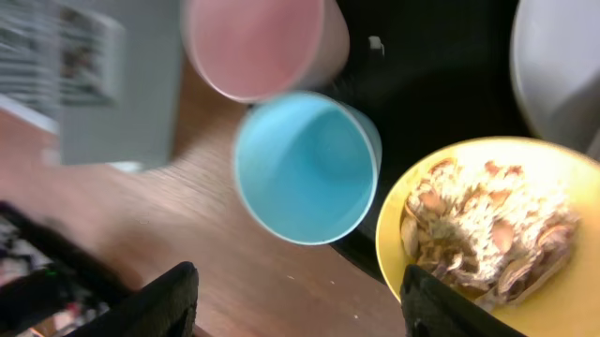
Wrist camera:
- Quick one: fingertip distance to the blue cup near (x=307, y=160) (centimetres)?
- 13.0 centimetres.
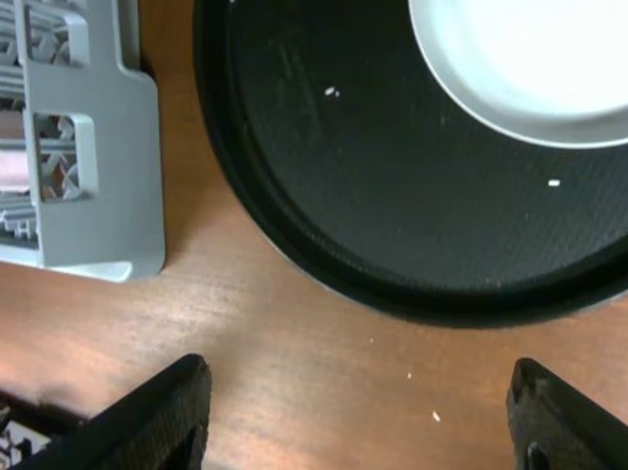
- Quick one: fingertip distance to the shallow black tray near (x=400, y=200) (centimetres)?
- 21.5 centimetres.
